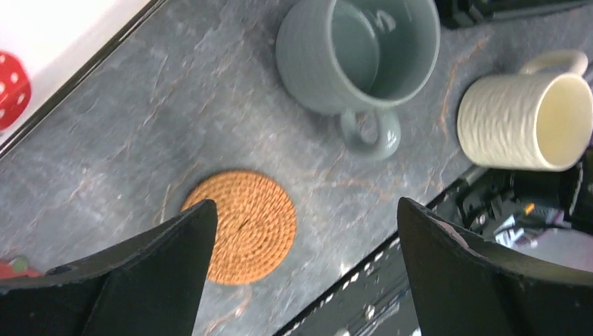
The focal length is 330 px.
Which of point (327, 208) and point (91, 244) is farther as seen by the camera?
point (327, 208)

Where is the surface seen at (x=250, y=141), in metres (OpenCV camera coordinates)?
(-0.038, -0.022, 0.274)

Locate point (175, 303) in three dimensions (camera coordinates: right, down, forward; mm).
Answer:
(-38, 43, 104)

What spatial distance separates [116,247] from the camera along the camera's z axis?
9.4 centimetres

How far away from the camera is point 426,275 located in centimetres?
10.9

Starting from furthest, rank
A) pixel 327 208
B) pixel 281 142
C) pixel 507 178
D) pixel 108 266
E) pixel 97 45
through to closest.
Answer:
1. pixel 507 178
2. pixel 327 208
3. pixel 281 142
4. pixel 97 45
5. pixel 108 266

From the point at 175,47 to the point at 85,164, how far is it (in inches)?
4.14

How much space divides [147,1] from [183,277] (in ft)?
0.672

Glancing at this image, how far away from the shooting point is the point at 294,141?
28.8 cm

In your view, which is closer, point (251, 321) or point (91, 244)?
point (91, 244)

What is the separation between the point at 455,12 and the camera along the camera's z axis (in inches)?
11.29

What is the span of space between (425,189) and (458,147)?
0.064 meters

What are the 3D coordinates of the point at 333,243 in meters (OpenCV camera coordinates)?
(0.037, 0.073, 0.318)

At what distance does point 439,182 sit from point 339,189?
125 millimetres

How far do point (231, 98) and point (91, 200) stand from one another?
0.411ft

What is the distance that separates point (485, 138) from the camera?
12.66 inches

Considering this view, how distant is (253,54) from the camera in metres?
0.264

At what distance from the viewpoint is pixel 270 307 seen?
0.303 meters

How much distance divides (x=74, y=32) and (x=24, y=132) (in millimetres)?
71

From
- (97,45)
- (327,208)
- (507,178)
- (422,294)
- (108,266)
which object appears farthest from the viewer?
(507,178)

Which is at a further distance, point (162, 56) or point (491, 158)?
point (491, 158)

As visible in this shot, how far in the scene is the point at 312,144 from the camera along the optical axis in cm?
29.4

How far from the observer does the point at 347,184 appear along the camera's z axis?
0.314m
